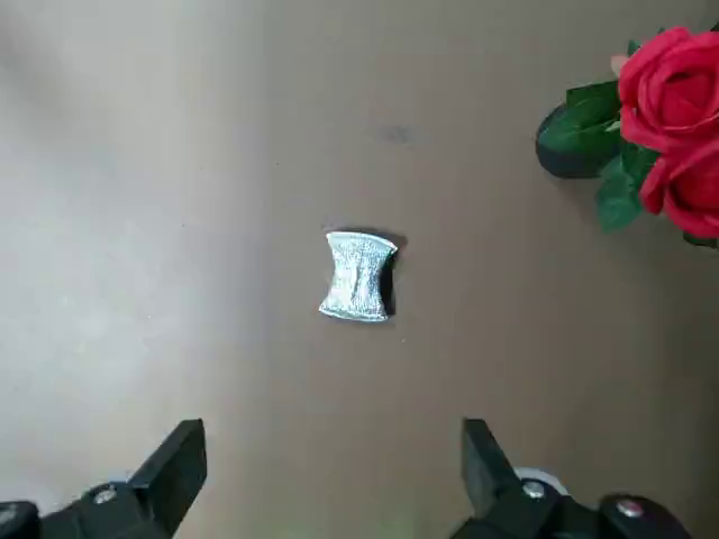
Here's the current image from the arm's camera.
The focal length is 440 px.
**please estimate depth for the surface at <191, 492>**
approximately 125 millimetres

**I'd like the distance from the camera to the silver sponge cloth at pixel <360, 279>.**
approximately 589 millimetres

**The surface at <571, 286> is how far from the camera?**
approximately 601 millimetres

